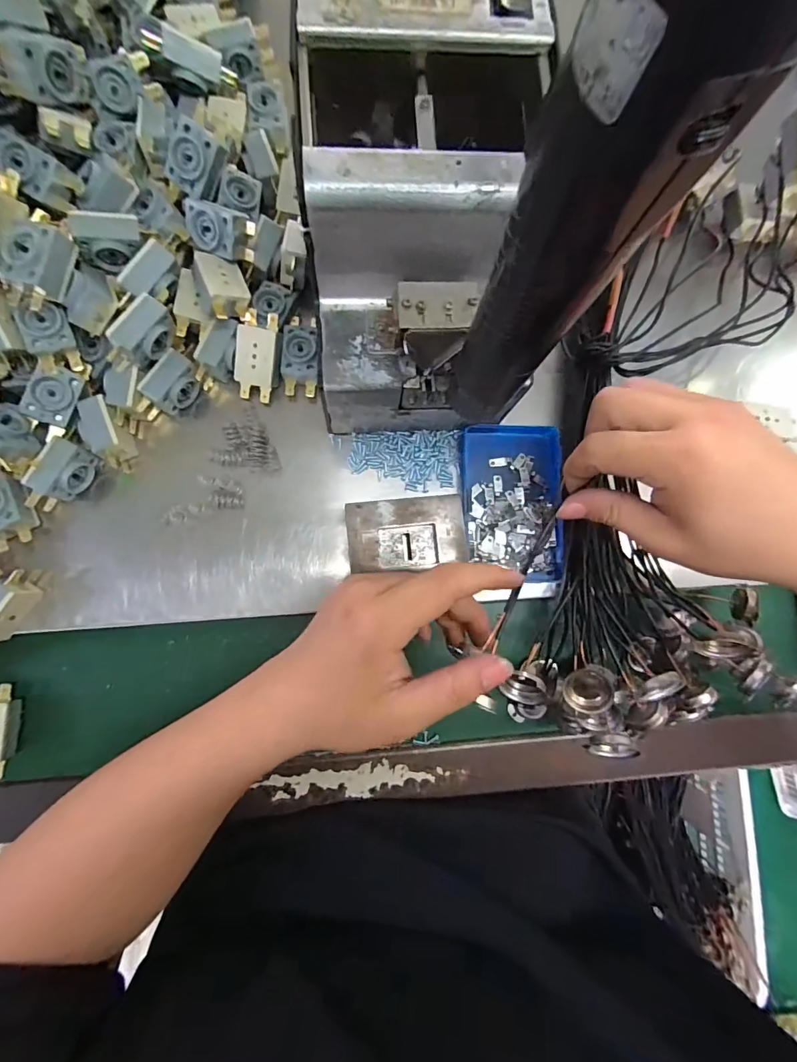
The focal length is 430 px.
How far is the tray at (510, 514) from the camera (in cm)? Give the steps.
Edge pixels: (532, 427), (534, 584)
Actual size ≈ 11.5 cm
Size in the image = √((534 − 532)² + (584 − 427)²) = 157 px
Depth = focal length × actual size ÷ size in the image = 430 × 11.5 ÷ 157 = 31.5 cm
